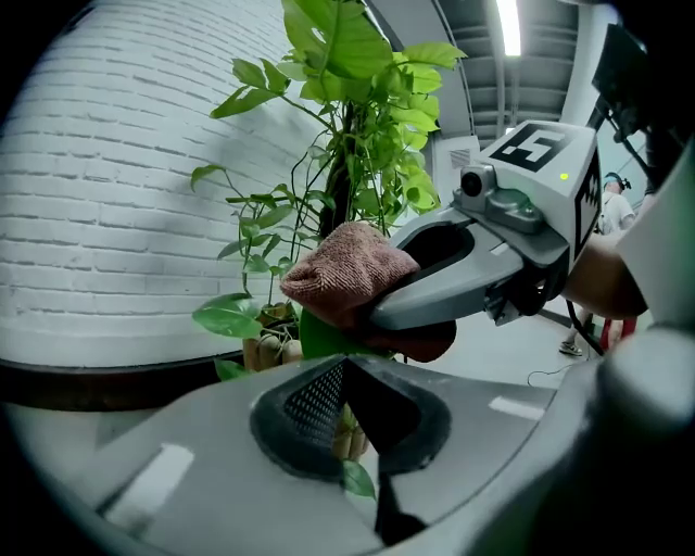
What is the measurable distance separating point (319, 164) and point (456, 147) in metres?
2.959

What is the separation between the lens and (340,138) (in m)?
0.417

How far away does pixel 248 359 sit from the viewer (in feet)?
0.949

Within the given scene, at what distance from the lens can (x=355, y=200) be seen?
15.77 inches

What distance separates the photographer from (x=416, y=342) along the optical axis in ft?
0.409

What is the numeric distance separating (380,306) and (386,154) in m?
0.497

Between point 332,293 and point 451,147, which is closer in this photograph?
point 332,293

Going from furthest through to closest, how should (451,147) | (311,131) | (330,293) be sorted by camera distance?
(451,147) → (311,131) → (330,293)

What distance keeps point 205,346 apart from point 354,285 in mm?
667

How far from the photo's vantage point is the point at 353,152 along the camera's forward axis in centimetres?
42.2

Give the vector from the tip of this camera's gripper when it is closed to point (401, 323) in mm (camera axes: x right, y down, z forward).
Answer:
(30, -19, 2)

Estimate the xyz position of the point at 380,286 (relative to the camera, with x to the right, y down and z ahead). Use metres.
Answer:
(0.021, 0.007, 0.104)

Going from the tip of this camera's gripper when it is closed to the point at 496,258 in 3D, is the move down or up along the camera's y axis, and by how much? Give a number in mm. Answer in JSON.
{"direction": "up", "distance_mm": 64}

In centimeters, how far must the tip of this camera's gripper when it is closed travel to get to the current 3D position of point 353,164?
44.2

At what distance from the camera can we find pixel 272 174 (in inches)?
23.15

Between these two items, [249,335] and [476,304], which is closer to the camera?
[476,304]

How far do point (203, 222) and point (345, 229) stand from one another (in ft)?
1.955

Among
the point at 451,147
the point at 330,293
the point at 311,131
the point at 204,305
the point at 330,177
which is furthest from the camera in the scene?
the point at 451,147

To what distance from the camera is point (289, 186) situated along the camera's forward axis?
26.07 inches

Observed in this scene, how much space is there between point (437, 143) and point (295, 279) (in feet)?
11.974

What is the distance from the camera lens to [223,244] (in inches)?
19.26

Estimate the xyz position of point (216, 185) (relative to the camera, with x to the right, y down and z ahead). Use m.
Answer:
(-0.453, -0.311, 0.434)

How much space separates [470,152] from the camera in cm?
209.7

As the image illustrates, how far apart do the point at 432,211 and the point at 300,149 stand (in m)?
0.820

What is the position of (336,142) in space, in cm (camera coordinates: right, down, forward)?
(-3.8, -41.2, 42.9)

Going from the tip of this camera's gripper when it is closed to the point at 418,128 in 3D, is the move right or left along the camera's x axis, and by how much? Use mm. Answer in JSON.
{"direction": "right", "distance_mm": 199}

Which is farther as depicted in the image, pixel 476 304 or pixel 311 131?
pixel 311 131
